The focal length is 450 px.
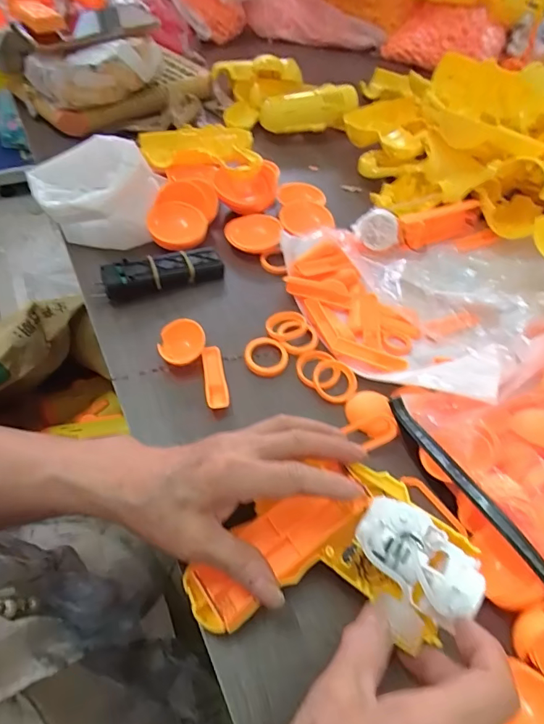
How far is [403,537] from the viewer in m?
0.260

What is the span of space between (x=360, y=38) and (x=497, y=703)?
1042mm

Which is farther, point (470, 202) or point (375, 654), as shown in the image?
point (470, 202)

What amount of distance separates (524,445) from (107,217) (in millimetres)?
384

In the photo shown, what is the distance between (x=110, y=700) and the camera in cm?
27.0

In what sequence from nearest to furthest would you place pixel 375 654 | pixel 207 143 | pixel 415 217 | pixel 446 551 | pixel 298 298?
1. pixel 375 654
2. pixel 446 551
3. pixel 298 298
4. pixel 415 217
5. pixel 207 143

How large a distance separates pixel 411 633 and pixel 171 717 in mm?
193

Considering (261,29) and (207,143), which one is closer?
(207,143)

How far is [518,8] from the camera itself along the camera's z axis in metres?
0.821

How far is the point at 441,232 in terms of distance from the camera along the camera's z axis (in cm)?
48.7

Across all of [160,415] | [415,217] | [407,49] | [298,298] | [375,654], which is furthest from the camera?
[407,49]

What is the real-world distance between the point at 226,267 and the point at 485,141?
306 millimetres

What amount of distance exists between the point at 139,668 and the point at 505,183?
0.572 metres

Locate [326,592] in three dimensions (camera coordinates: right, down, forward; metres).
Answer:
(0.033, 0.137, 0.275)

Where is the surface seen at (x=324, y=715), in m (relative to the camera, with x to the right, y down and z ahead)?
(0.021, 0.144, 0.190)

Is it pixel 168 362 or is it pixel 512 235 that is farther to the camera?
pixel 512 235

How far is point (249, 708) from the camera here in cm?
24.3

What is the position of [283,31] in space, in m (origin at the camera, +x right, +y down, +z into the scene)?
(0.022, -0.636, 0.847)

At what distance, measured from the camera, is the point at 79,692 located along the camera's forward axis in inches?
10.00

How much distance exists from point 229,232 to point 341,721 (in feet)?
1.276

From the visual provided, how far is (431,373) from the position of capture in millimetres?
338

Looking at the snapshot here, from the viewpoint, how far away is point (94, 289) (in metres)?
0.398

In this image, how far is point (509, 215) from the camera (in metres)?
0.497
